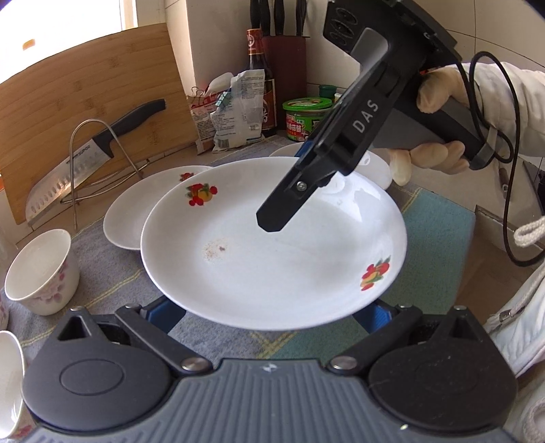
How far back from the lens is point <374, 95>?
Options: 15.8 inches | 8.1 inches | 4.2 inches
4.2 inches
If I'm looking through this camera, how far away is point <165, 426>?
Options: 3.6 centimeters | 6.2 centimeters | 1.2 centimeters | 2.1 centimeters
3.6 centimeters
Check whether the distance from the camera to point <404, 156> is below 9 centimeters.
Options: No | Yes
No
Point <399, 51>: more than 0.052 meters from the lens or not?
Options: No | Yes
Yes
